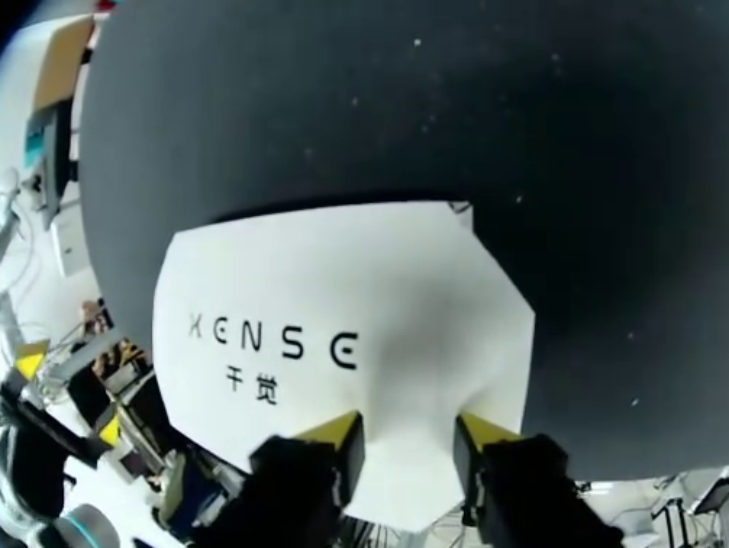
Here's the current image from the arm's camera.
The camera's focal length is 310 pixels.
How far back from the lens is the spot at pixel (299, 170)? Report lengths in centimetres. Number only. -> 17.7
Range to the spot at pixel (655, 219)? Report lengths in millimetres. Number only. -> 97
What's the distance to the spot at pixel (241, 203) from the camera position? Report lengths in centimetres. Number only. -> 20.6
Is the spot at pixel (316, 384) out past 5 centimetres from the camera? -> Yes
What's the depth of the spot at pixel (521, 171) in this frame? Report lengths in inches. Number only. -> 4.9
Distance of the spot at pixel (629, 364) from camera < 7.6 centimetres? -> No
